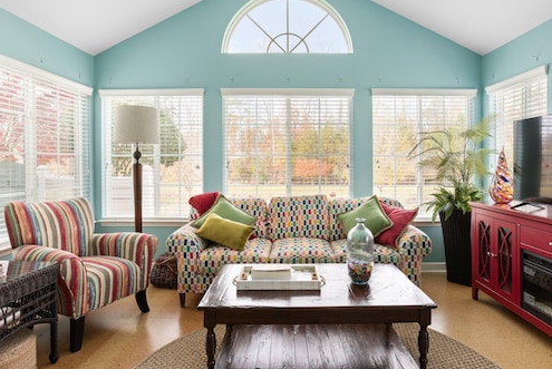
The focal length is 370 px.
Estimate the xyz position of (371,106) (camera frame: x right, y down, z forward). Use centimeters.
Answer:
(108, -88, 414)

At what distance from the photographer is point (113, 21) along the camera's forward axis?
3719 millimetres

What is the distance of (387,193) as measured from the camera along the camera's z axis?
4228 mm

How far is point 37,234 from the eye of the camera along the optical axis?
271 cm

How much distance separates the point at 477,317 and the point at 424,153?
5.94 ft

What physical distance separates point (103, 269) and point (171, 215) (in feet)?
5.45

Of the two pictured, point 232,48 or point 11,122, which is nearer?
point 11,122

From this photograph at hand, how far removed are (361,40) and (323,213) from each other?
1986 millimetres

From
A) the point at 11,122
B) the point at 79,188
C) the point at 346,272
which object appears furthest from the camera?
the point at 79,188

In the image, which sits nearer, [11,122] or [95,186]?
[11,122]

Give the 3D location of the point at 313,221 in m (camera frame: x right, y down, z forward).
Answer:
(0.38, 0.37, 3.76)

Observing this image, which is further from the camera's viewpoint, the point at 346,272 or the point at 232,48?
the point at 232,48

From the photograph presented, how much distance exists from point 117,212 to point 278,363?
9.76 feet

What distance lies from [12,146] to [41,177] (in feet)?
1.47

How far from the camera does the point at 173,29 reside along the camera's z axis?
162 inches

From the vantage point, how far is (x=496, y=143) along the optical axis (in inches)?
157

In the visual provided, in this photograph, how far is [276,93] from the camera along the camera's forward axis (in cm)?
409

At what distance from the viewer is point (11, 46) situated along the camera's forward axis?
119 inches

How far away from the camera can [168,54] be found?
4138mm

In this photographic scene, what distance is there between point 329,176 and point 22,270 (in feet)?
9.69

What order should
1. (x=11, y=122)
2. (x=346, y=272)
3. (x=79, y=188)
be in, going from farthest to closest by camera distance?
(x=79, y=188)
(x=11, y=122)
(x=346, y=272)

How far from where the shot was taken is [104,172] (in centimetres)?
429

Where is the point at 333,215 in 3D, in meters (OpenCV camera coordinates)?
(0.59, 0.32, 3.80)
